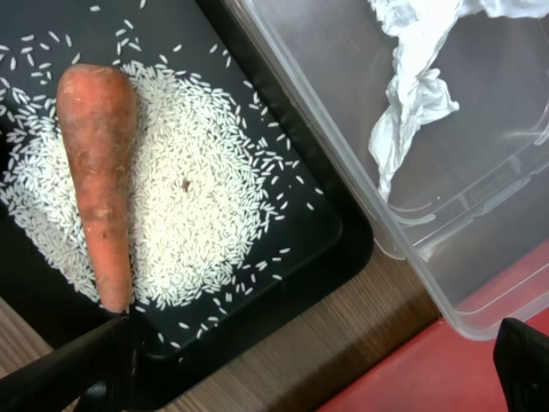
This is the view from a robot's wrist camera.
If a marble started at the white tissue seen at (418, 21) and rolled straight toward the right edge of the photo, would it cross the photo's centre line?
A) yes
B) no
B) no
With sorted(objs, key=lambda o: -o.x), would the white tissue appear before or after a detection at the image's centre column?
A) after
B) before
B) before
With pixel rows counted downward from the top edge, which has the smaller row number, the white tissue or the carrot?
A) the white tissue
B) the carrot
A) the white tissue
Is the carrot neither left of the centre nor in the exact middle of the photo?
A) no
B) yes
A) no
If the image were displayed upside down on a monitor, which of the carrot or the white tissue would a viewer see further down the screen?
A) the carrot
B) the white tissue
B) the white tissue
